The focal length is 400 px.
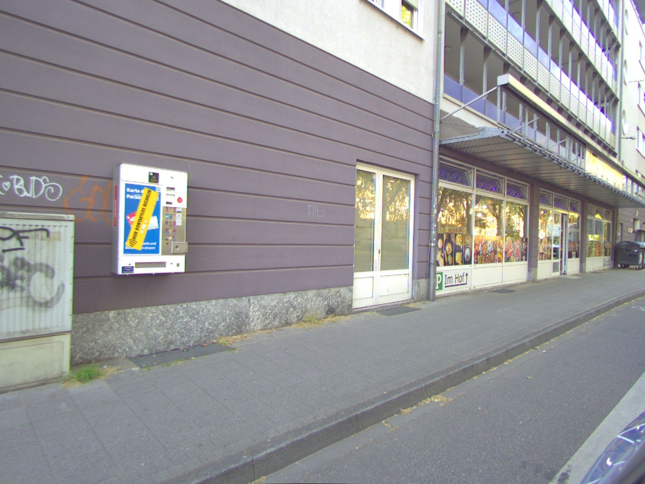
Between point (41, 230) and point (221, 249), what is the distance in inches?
76.9

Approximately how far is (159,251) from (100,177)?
88cm

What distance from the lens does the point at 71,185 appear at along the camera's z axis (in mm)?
3647

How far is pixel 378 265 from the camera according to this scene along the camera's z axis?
23.8ft

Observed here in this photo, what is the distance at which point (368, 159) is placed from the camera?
6828 mm

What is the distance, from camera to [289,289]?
5581 millimetres

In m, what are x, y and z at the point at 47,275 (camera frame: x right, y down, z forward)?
(-2.30, 0.27, 3.27)

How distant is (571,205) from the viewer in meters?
16.0

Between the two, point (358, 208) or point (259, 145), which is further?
point (358, 208)

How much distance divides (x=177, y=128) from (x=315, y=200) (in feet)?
7.27

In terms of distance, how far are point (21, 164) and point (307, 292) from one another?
12.1ft

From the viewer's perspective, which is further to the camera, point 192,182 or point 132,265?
point 192,182

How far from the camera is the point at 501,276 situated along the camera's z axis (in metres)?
11.2

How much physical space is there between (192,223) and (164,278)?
0.66m

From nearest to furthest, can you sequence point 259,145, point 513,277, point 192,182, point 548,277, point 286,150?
1. point 192,182
2. point 259,145
3. point 286,150
4. point 513,277
5. point 548,277

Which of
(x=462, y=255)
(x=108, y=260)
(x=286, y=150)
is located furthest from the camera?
(x=462, y=255)

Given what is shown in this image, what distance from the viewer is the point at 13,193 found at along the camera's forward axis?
3337 mm

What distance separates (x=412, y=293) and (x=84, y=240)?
599cm

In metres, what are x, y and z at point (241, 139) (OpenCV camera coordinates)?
(-1.02, -1.23, 4.97)

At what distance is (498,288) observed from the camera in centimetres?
1068

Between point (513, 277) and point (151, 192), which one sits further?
point (513, 277)

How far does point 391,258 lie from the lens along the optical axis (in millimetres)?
7597

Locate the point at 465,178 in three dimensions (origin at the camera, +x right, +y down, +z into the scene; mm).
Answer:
(3533, -1528, 10071)
